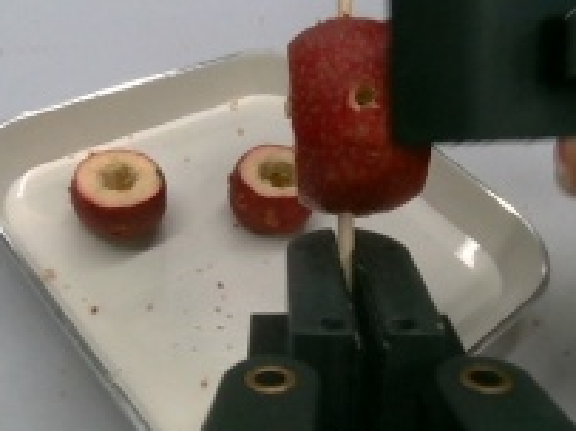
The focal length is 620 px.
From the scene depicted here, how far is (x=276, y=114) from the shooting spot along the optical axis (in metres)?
0.260

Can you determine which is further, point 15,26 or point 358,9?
point 358,9

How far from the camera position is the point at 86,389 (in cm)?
16.0

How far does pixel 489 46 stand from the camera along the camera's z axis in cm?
7.9

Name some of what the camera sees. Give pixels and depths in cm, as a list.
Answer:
- tray (29, 143): 20.6 cm

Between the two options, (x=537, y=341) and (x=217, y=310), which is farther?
(x=537, y=341)

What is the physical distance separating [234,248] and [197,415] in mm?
61

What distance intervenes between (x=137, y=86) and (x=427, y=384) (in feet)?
0.614

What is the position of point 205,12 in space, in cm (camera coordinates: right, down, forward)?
(-4.2, -10.2, 31.5)

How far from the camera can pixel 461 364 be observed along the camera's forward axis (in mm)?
67

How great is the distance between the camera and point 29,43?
266mm

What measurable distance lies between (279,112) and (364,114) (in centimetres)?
18.7

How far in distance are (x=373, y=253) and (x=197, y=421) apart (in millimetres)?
92

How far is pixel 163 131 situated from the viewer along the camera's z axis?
237 millimetres

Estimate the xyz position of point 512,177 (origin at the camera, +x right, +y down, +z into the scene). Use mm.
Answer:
(97, -16, 268)

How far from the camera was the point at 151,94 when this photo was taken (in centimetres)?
23.3

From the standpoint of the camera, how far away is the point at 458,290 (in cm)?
20.9

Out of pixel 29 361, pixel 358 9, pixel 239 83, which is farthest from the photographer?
pixel 358 9
